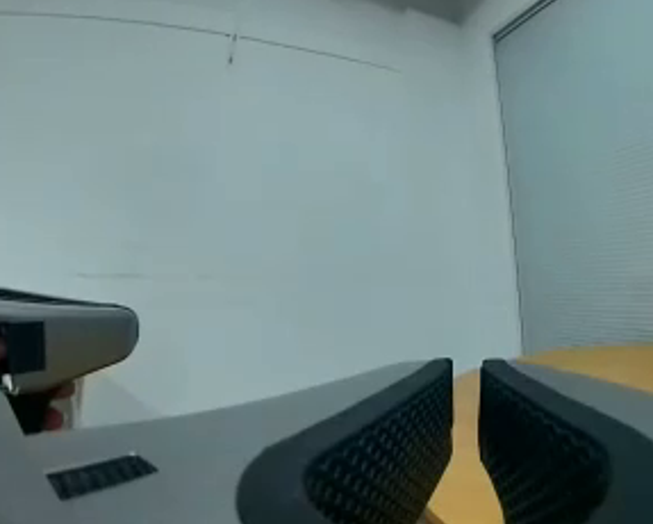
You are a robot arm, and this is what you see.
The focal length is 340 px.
Q: how far away is the surface at <554, 87> from the camera in this shot
Use centimetres. Tell me briefly.
A: Roughly 110 cm.
Q: How far away does the surface at <558, 361> sit from the point where this was shot? Use centimetres. Tell me briefly.
A: 88 cm from the camera.
Q: Please tell me the depth of the surface at <383, 160> as seen from the camera. Use centimetres. Tell me briefly.
A: Estimated at 152 cm.
